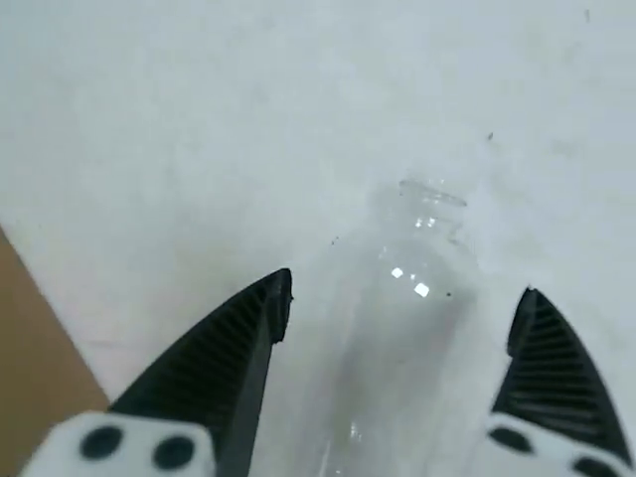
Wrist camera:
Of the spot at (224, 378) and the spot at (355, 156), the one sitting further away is the spot at (355, 156).
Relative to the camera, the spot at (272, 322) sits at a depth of 4.8 in.
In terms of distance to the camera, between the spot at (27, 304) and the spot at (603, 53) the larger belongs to the spot at (27, 304).
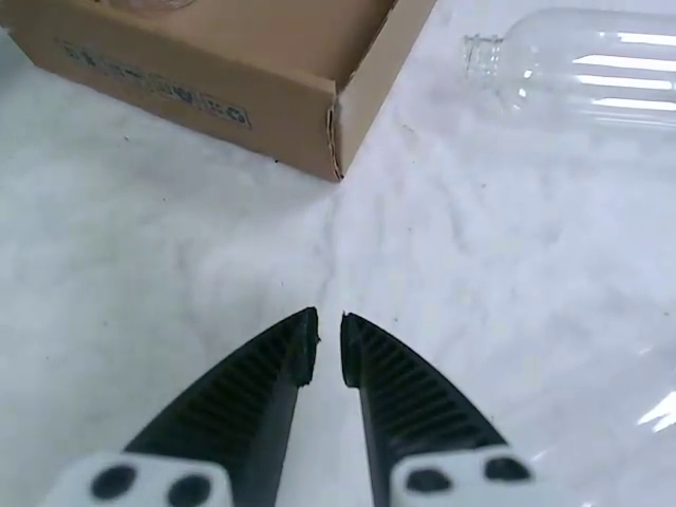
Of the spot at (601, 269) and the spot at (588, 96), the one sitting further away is the spot at (588, 96).
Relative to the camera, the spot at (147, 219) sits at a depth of 7.5 in.
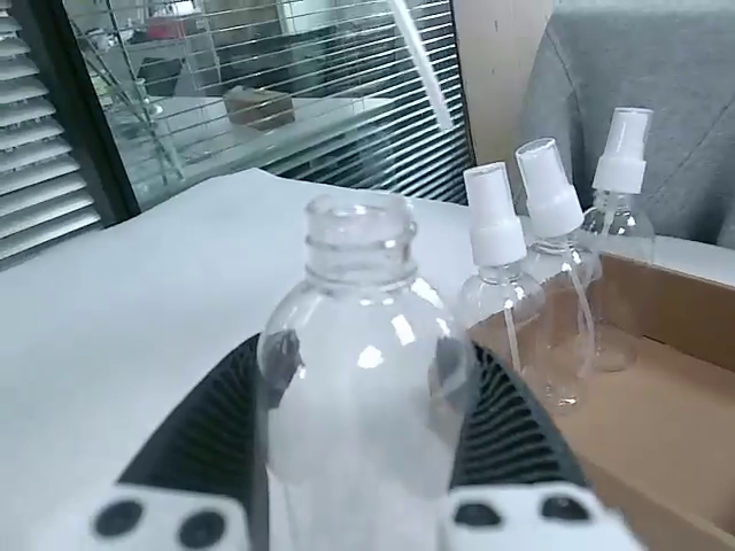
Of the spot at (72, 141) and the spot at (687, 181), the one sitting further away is the spot at (72, 141).
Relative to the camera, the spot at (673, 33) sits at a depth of 16.2 in.
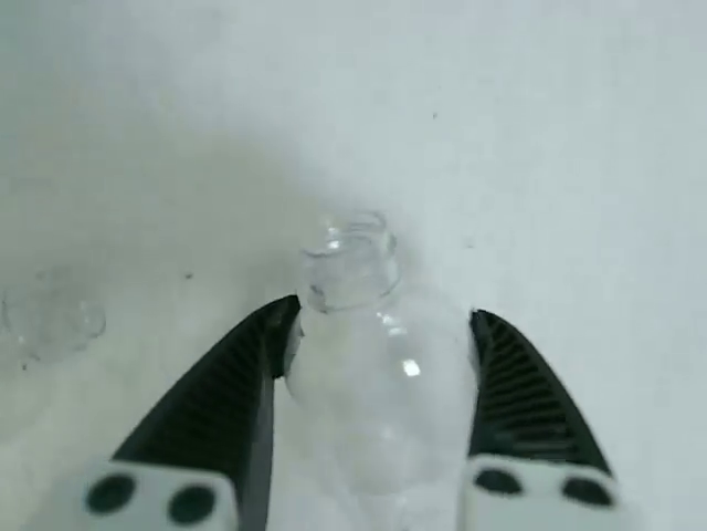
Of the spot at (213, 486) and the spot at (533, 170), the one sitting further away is the spot at (533, 170).
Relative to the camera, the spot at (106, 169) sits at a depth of 5.1 in.
